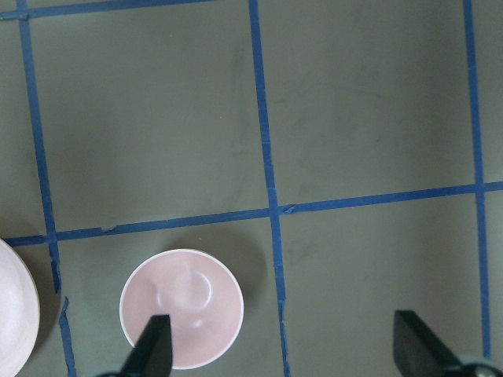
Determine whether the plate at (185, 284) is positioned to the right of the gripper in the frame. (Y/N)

N

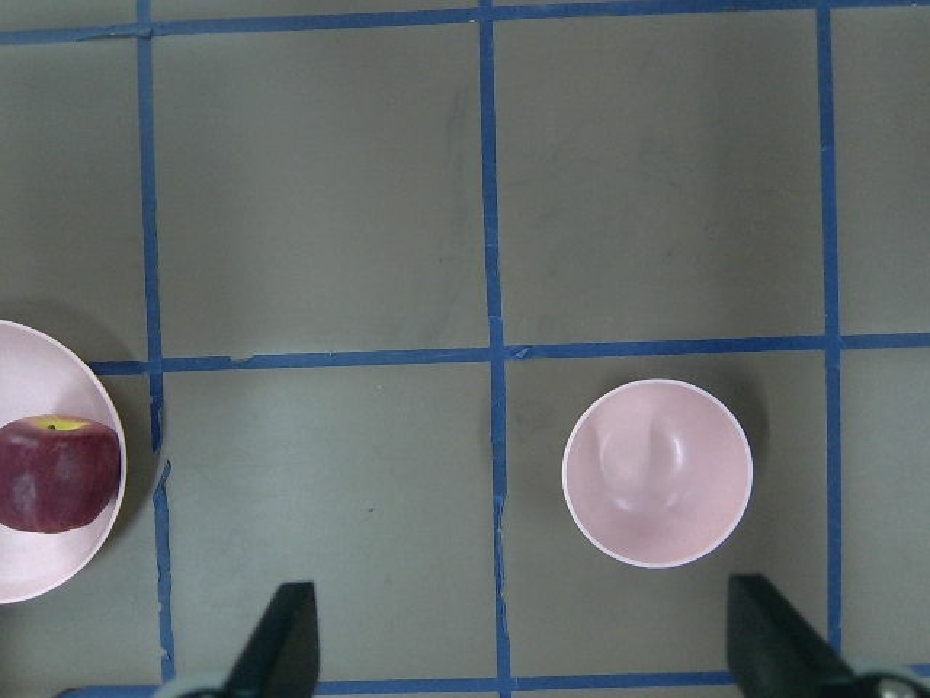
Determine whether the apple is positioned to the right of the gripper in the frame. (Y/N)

N

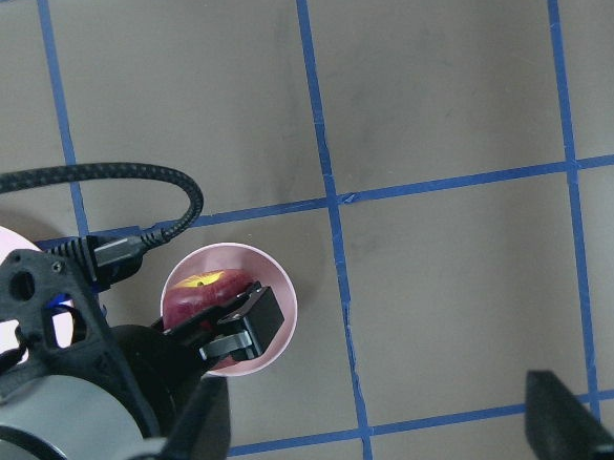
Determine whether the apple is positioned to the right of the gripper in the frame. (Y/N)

N

